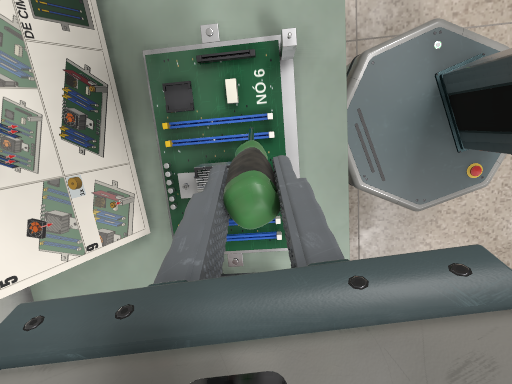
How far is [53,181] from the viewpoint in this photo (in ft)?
1.106

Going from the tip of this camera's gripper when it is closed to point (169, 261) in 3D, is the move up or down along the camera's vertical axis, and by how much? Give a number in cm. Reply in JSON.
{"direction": "down", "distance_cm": 3.7}

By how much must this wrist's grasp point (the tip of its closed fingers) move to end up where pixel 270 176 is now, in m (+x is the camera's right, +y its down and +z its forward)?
(0.012, 0.002, -0.031)

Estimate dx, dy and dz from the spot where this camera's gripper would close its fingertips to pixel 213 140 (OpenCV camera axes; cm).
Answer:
(-5.5, -5.9, 19.0)

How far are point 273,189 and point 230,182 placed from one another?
25 millimetres

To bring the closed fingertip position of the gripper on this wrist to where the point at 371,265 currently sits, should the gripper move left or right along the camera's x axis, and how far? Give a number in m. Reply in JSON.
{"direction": "right", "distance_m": 0.033}

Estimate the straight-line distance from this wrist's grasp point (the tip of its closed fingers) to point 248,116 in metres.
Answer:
0.197

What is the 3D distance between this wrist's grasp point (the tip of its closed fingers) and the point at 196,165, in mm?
220

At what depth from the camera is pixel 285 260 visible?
44.7cm

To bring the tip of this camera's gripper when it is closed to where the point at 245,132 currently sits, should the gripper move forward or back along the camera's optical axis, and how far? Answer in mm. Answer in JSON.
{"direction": "forward", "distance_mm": 188}

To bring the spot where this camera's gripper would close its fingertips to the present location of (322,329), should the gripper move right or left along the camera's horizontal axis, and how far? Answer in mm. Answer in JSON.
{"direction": "right", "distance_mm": 17}

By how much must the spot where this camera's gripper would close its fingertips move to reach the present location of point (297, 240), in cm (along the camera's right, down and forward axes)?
(1.8, 3.0, -9.9)

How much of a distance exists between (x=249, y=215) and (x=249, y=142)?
0.303 feet

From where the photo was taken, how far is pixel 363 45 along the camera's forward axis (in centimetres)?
109.4

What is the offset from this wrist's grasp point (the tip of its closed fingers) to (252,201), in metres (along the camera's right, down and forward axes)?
(0.001, 0.017, -0.051)

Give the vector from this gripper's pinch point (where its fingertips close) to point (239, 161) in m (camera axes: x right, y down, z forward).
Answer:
(-0.008, -0.009, -0.017)

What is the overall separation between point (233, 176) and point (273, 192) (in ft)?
0.088

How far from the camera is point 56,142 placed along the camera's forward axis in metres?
0.339

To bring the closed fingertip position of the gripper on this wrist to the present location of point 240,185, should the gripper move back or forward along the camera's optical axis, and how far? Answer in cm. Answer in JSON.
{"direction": "back", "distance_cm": 5.1}

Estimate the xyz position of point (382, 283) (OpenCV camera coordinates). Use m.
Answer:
(0.030, 0.022, 0.069)
